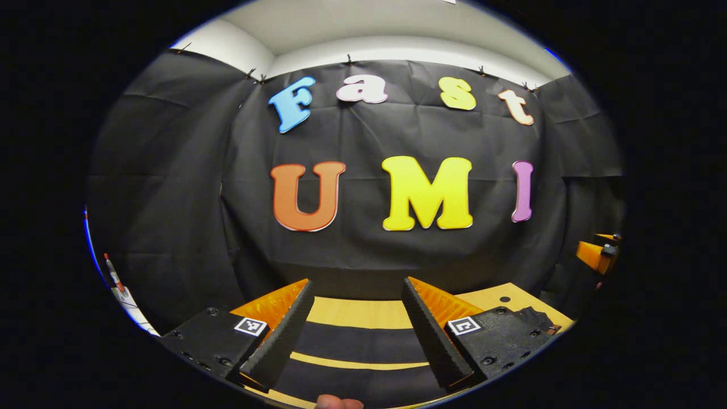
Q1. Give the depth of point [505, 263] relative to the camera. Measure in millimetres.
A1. I'd estimate 561 mm.

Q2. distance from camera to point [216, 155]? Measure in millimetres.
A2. 601 mm or so.

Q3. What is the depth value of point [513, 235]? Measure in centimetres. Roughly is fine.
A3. Looks like 55 cm.

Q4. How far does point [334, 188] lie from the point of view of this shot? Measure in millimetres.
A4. 627 mm from the camera.

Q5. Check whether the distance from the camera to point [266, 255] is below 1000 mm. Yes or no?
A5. Yes.

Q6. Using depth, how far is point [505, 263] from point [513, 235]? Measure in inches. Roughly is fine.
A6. About 6 in.

